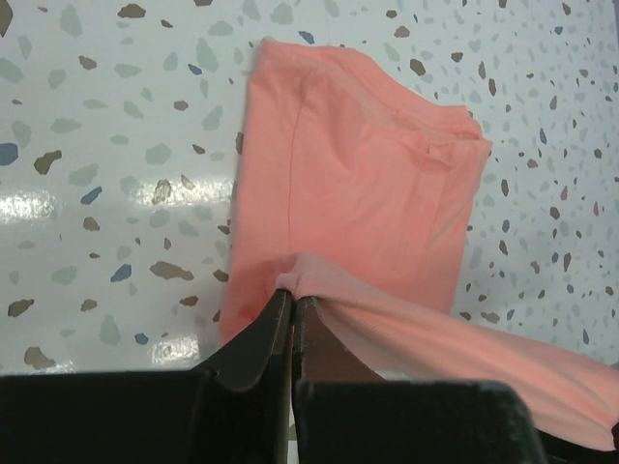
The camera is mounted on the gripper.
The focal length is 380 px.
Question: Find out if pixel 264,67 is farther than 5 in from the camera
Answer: Yes

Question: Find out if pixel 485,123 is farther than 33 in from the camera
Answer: No

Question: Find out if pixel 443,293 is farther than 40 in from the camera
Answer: No

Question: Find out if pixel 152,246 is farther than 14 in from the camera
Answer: No

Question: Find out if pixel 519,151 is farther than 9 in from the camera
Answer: Yes

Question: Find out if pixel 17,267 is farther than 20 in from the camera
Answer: No

